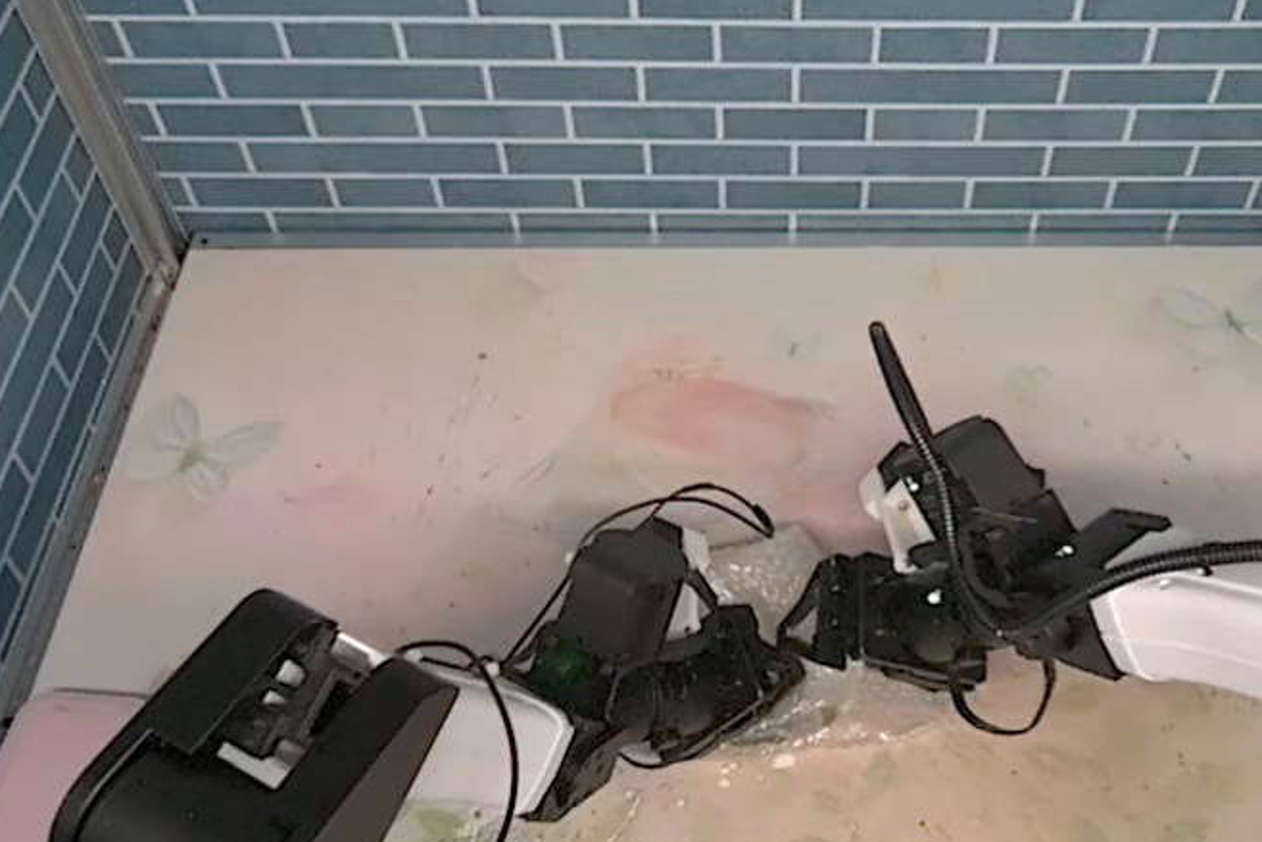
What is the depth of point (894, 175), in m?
1.226
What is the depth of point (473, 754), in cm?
63.0
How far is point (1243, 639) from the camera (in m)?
0.609
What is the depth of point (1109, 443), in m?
1.109
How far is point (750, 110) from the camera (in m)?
1.163
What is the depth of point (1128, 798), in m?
0.922
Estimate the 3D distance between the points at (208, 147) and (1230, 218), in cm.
88.6
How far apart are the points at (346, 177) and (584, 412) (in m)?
0.317
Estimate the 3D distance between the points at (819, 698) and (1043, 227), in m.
0.530
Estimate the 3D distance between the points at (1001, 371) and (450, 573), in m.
0.460
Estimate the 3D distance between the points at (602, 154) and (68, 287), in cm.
43.8
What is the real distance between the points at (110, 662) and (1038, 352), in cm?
73.3
